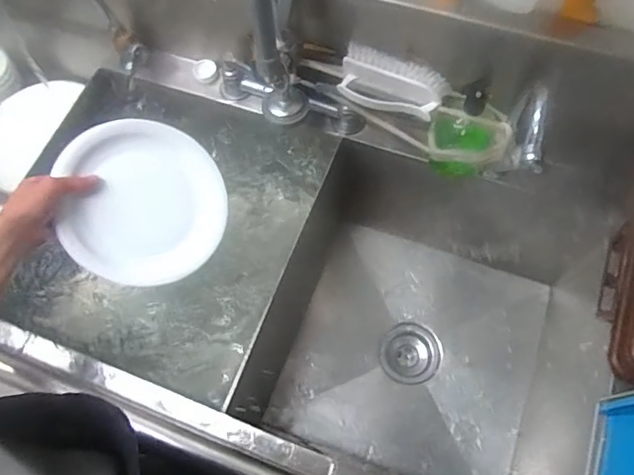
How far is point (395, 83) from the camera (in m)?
0.64
